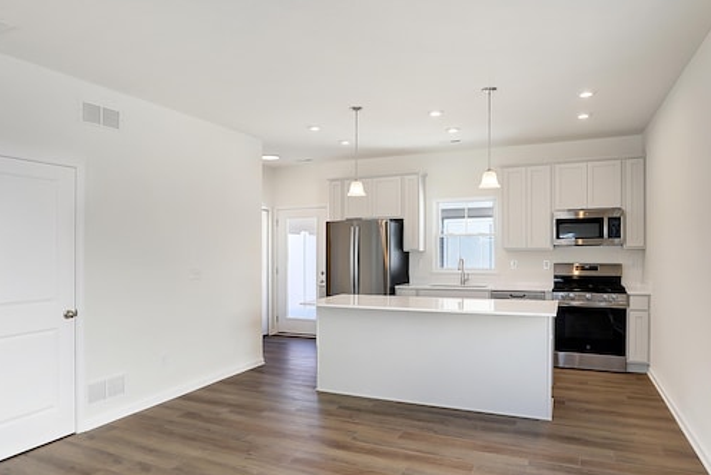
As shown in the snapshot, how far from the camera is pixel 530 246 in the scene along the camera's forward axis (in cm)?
637

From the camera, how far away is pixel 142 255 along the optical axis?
14.4 feet

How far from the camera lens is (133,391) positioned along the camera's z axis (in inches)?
168

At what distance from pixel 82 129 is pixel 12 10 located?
122 cm

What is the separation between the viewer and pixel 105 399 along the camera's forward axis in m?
3.99

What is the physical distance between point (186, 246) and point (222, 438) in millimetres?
1996

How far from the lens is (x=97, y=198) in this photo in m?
3.99

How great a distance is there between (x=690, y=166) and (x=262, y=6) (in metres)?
3.14

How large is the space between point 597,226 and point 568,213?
343 mm

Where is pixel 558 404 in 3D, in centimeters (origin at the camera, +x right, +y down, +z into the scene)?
(180, 148, 452)

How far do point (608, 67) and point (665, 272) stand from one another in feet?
6.61

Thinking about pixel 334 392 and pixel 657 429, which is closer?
pixel 657 429

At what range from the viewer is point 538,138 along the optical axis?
243 inches

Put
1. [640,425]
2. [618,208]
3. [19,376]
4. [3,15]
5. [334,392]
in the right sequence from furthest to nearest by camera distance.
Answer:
1. [618,208]
2. [334,392]
3. [640,425]
4. [19,376]
5. [3,15]

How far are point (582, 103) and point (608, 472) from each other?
3.16 m

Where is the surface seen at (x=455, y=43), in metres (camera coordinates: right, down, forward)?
(0.65, -1.26, 3.36)

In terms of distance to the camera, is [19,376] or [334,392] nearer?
[19,376]

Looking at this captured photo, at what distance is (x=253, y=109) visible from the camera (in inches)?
188

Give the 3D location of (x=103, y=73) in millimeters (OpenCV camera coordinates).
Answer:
(-1887, -1223, 3759)

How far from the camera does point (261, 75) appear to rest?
3.88 meters

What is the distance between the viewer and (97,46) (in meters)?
3.27

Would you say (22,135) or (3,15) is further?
(22,135)

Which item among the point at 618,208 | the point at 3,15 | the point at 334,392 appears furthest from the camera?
the point at 618,208
